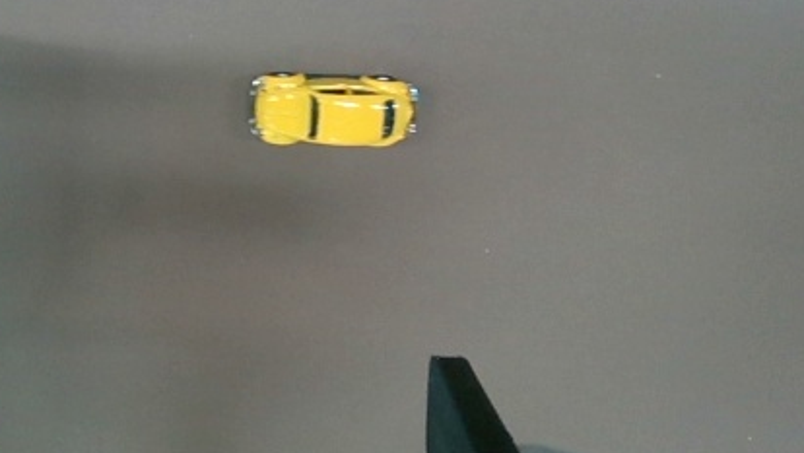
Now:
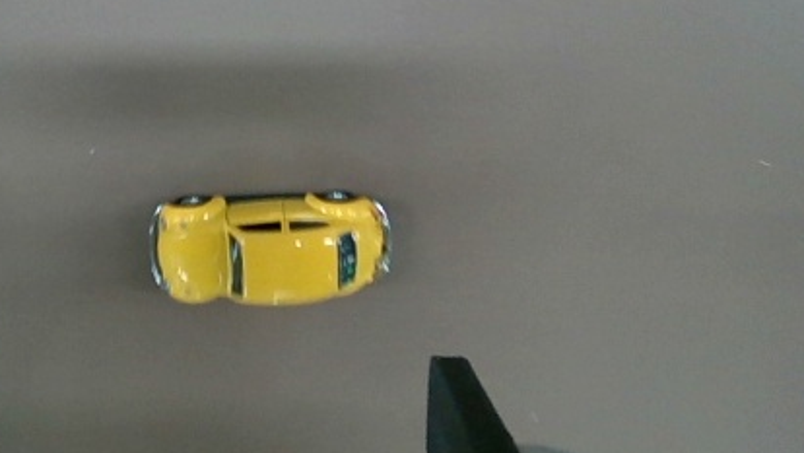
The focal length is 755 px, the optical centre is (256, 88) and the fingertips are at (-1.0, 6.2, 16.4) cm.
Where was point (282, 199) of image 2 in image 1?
[345, 78]
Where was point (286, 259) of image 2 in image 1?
[347, 116]
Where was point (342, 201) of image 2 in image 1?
[387, 81]
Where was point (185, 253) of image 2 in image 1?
[276, 109]
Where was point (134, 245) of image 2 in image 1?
[238, 105]
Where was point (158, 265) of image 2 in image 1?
[255, 118]
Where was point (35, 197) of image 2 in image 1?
[167, 66]
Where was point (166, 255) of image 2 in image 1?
[261, 110]
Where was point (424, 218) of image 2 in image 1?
[443, 99]
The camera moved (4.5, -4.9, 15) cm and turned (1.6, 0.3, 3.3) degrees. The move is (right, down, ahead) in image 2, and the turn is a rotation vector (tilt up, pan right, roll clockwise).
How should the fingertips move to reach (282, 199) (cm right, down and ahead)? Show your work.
In image 1: (345, 78)
Lens distortion: small
With the camera's turn undone = (345, 78) rotated by (-1.6, -0.3, -3.3) degrees = (341, 94)
Shift in y = 94 - 199 = -105 px
Pixels from centre = 94 - 88 = 6 px
Depth = (focal length * move down - pixels from centre * move ahead) / shift = (755 * (-4.9) - 6 * 15) / (-105) = (-3699.5 - 90) / (-105) = -3789.5 / (-105) = 36.1 cm
Right of the camera = (x - centre x) * depth / focal length = (282 - 256) * 36.1 / 755 = 1.2 cm
Down from the camera = (y - centre y) * depth / focal length = (199 - 88) * 36.1 / 755 = 5.3 cm
Offset = (right, down, depth) - fingertips = (1.2, 5.3, 36.1) - (-1.0, 6.2, 16.4) = (2.2, -0.9, 19.7) cm
Would the fingertips close on that exact spot? no
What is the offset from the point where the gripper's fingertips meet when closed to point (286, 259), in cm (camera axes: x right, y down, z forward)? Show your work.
In image 1: (347, 116)
Lens distortion: small
With the camera's turn undone = (347, 116) rotated by (-1.6, -0.3, -3.3) degrees = (345, 132)
Shift in y = 132 - 259 = -127 px
Pixels from centre = 132 - 88 = 44 px
Depth = (focal length * move down - pixels from centre * move ahead) / shift = (755 * (-4.9) - 44 * 15) / (-127) = (-3699.5 - 660) / (-127) = -4359.5 / (-127) = 34.3 cm
Right of the camera = (x - centre x) * depth / focal length = (286 - 256) * 34.3 / 755 = 1.4 cm
Down from the camera = (y - centre y) * depth / focal length = (259 - 88) * 34.3 / 755 = 7.8 cm
Offset = (right, down, depth) - fingertips = (1.4, 7.8, 34.3) - (-1.0, 6.2, 16.4) = (2.4, 1.6, 17.9) cm
Would the fingertips close on that exact spot? no
